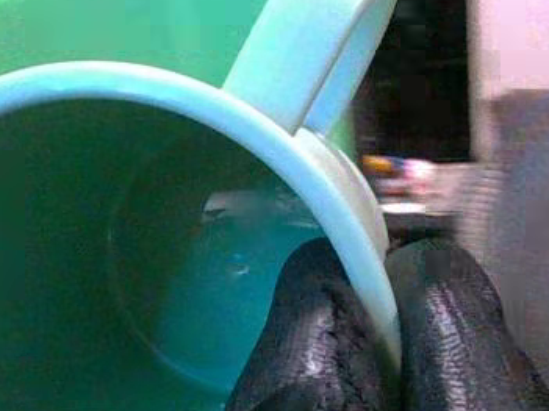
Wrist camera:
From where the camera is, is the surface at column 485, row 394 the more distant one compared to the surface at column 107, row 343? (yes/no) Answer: no
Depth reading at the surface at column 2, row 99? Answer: 7.8 centimetres
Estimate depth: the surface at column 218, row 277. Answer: 14.8 centimetres
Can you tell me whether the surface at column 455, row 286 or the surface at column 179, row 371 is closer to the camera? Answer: the surface at column 455, row 286
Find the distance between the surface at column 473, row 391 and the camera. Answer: 6.0 centimetres
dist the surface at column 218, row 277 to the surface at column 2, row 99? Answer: 7.8 centimetres
